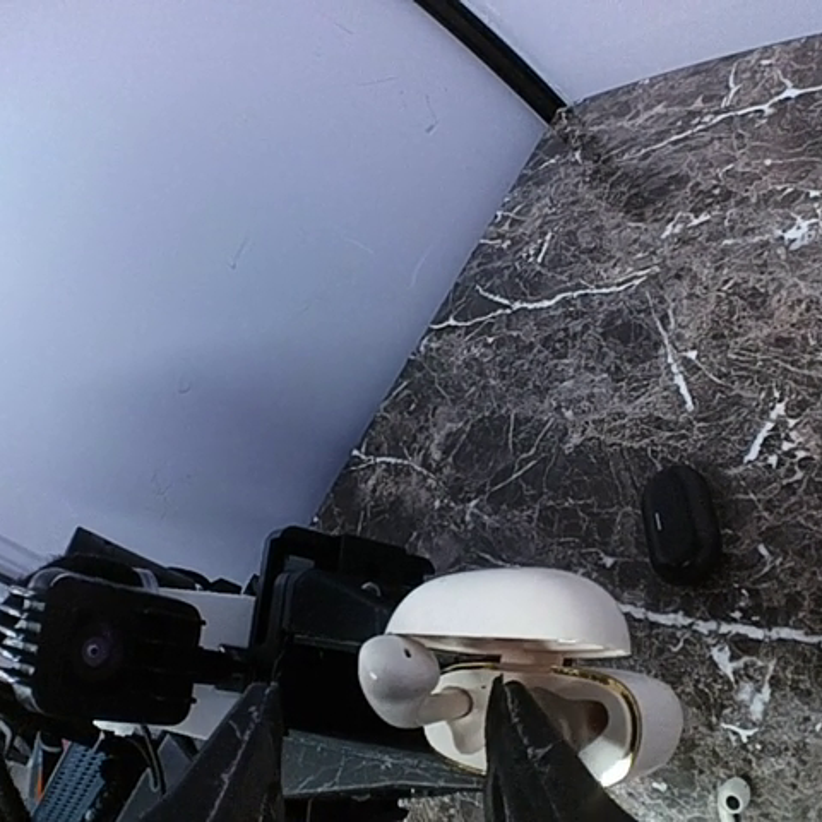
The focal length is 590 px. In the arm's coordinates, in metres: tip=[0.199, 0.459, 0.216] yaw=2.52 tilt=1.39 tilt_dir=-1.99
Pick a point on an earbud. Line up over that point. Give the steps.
Earbud: at (399, 668)
Spot straight below the gripper: (420, 721)
Gap right in the picture ≈ 0.001 m
Gap up in the picture ≈ 0.008 m
Picture right, in the arm's axes = (cos(yaw), sin(yaw)) = (cos(2.52), sin(2.52)) = (-0.813, 0.582)
Picture up, in the arm's axes = (-sin(yaw), cos(yaw)) = (-0.582, -0.813)
Move = gap right × picture right + gap up × picture up = 0.001 × (-0.813, 0.582) + 0.008 × (-0.582, -0.813) = (-0.005, -0.006) m
Goal = tip + move = (0.199, 0.459) + (-0.005, -0.006) = (0.194, 0.453) m
Distance to move = √((-0.005)² + (-0.006)²) = 0.008 m
Already lined up (within 0.02 m)? 0.008 < 0.02, so yes
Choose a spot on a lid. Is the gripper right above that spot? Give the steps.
Lid: at (494, 612)
Spot straight below the gripper: (420, 721)
Gap right in the picture ≈ 0.023 m
Gap up in the picture ≈ 0.011 m
Picture right, in the arm's axes = (cos(yaw), sin(yaw)) = (cos(2.52), sin(2.52)) = (-0.813, 0.582)
Picture up, in the arm's axes = (-sin(yaw), cos(yaw)) = (-0.582, -0.813)
Move = gap right × picture right + gap up × picture up = 0.023 × (-0.813, 0.582) + 0.011 × (-0.582, -0.813) = (-0.025, 0.004) m
Goal = tip + move = (0.199, 0.459) + (-0.025, 0.004) = (0.174, 0.463) m
Distance to move = √((-0.025)² + 0.004²) = 0.025 m
Lined up (within 0.02 m)? 0.025 ≥ 0.02, so no
